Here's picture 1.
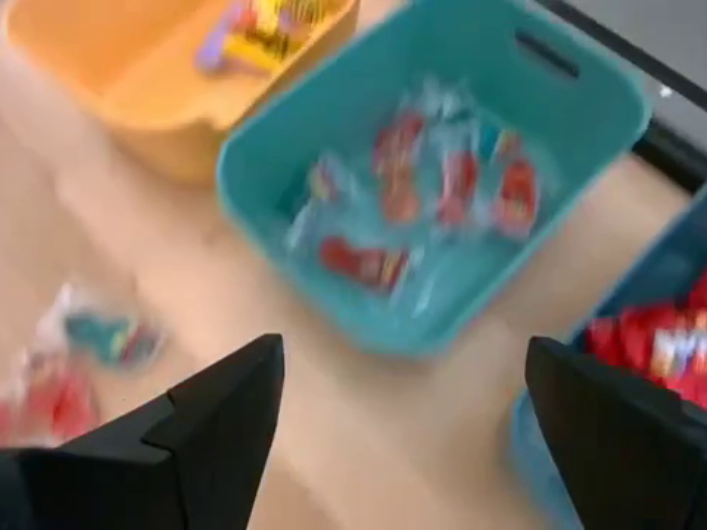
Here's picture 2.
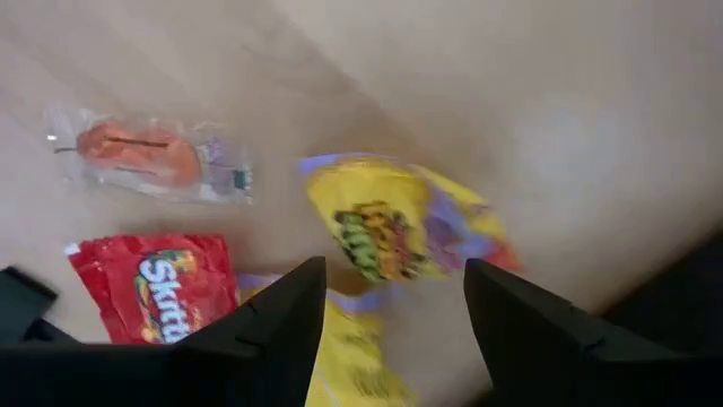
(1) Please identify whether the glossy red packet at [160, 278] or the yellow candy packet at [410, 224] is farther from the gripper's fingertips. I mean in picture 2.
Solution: the glossy red packet
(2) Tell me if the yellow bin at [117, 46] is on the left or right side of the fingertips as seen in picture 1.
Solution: left
